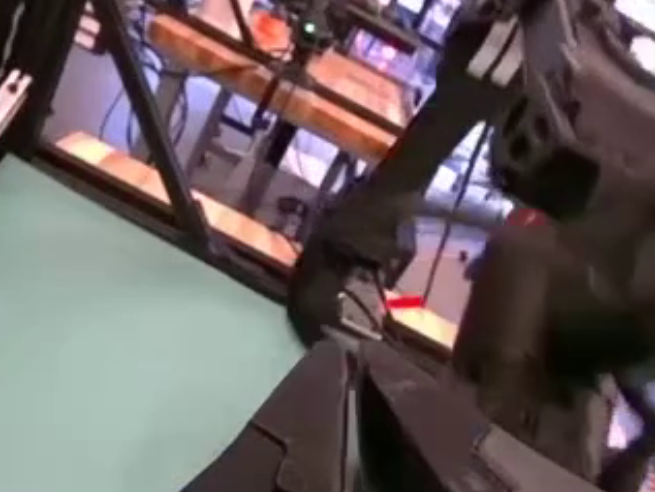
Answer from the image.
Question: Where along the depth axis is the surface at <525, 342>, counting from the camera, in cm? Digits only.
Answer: 22.0

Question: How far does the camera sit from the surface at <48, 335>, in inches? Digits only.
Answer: 20.1

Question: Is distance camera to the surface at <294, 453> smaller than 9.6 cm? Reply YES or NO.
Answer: YES

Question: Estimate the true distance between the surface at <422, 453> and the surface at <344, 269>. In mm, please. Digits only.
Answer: 652

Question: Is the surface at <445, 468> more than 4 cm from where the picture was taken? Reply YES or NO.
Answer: YES

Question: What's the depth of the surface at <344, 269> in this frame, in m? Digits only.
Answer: 0.722

